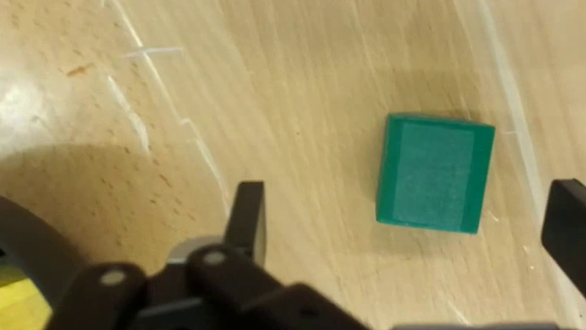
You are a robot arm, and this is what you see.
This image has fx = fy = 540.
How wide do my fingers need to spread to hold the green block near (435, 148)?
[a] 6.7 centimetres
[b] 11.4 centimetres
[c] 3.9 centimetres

c

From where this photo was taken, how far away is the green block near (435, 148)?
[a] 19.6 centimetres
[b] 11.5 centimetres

a

